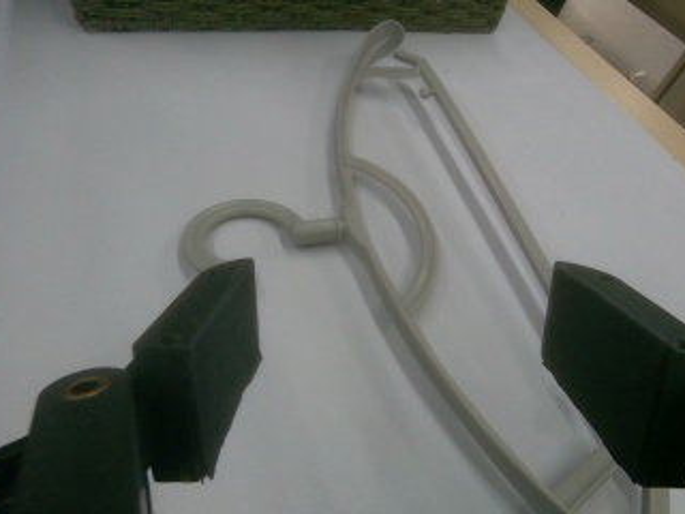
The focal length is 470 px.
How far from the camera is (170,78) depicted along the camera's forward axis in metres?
0.333

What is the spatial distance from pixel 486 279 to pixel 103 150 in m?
0.235

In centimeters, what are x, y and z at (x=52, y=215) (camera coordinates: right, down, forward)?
(-14.9, -2.1, 24.3)

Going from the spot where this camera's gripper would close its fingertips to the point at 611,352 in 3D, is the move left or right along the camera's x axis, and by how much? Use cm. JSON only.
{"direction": "right", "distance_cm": 3.4}

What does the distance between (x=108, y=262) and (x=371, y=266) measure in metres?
0.129

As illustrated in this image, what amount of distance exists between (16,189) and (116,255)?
73mm

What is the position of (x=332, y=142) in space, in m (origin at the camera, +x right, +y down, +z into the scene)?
(-0.006, -0.078, 0.316)

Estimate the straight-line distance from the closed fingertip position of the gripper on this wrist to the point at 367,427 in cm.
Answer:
10.8

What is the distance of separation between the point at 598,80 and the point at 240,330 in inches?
20.43

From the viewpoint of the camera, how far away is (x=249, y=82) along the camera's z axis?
1.128 ft

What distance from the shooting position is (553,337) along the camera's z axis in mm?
100

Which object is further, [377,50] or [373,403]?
[377,50]

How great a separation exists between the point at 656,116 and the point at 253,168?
41.2cm

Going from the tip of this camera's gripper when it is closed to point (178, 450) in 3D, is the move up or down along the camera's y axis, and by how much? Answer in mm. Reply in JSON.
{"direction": "down", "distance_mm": 22}

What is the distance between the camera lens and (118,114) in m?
0.299

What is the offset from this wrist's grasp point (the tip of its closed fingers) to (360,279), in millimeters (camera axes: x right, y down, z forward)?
(-3, 5, 134)

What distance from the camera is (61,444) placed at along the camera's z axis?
55 millimetres

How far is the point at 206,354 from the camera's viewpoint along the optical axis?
0.239 feet

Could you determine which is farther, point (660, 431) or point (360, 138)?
point (360, 138)

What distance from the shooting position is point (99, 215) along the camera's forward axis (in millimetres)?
247

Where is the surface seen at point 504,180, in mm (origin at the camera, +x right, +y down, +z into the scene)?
(112, -53, 319)

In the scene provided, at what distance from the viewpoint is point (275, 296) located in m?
0.232

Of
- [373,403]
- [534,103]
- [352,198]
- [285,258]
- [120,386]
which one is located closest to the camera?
[120,386]

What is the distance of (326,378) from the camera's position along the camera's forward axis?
20.9 cm

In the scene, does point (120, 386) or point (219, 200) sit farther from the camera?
point (219, 200)

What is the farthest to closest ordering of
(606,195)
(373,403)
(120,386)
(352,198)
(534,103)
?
(534,103)
(606,195)
(352,198)
(373,403)
(120,386)

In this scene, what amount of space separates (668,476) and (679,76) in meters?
1.832
